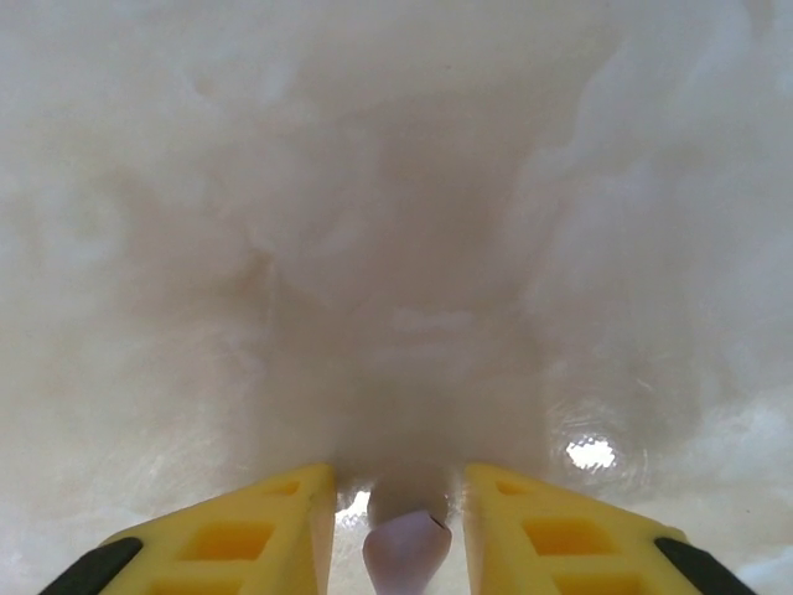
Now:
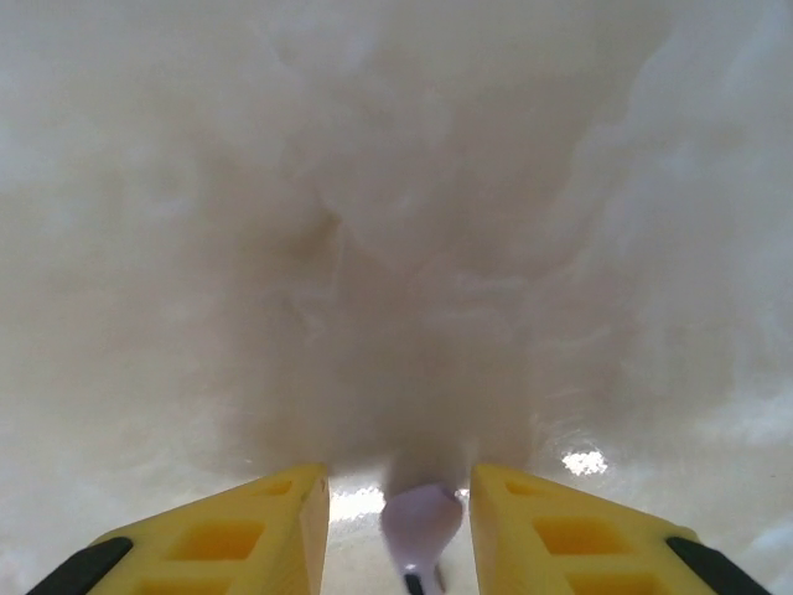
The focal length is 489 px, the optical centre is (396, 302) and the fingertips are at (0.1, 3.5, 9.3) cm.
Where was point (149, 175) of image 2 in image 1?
[68, 217]
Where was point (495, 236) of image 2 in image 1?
[435, 270]
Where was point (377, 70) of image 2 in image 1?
[299, 98]
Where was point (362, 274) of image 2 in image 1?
[298, 313]
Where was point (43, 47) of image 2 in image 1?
out of view
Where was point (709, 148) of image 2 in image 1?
[668, 167]
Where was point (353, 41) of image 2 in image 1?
[273, 69]
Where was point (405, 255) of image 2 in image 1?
[342, 293]
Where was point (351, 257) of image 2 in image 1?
[284, 296]
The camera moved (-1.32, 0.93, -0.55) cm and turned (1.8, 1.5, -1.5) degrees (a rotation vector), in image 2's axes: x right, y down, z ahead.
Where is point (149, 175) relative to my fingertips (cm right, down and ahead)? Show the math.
Same point in image 1: (68, 217)
Lens distortion: small
With the camera's turn undone = (68, 217) rotated by (-1.8, -1.5, 1.5) degrees = (53, 223)
Shift in x = 53 − 149 = -96 px
Pixels from centre = 53 − 396 = -343 px
Depth = (focal length × move right − pixels from centre × move ahead) ÷ shift = (489 × (-1.32) − (-343) × (-0.55)) ÷ (-96) = (-645.48 − 188.65) ÷ (-96) = -834.13 ÷ (-96) = 8.7 cm
Right of the camera = (x − centre x) × depth ÷ focal length = (149 − 396) × 8.7 ÷ 489 = -4.4 cm
Down from the camera = (y − centre y) × depth ÷ focal length = (175 − 302) × 8.7 ÷ 489 = -2.3 cm
Offset = (right, down, depth) − fingertips = (-4.4, -2.3, 8.7) − (0.1, 3.5, 9.3) = (-4.5, -5.8, -0.6) cm
Is that point where the fingertips would close? no
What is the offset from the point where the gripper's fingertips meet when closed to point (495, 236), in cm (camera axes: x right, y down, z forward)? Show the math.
Same point in image 1: (435, 270)
Lens distortion: small
With the camera's turn undone = (435, 270) rotated by (-1.8, -1.5, 1.5) degrees = (423, 286)
Shift in x = 423 − 495 = -72 px
Pixels from centre = 423 − 396 = 27 px
Depth = (focal length × move right − pixels from centre × move ahead) ÷ shift = (489 × (-1.32) − 27 × (-0.55)) ÷ (-72) = (-645.48 − (-14.85)) ÷ (-72) = -630.63 ÷ (-72) = 8.8 cm
Right of the camera = (x − centre x) × depth ÷ focal length = (495 − 396) × 8.8 ÷ 489 = 1.8 cm
Down from the camera = (y − centre y) × depth ÷ focal length = (236 − 302) × 8.8 ÷ 489 = -1.2 cm
Offset = (right, down, depth) − fingertips = (1.8, -1.2, 8.8) − (0.1, 3.5, 9.3) = (1.7, -4.7, -0.5) cm
Is that point where the fingertips would close? no
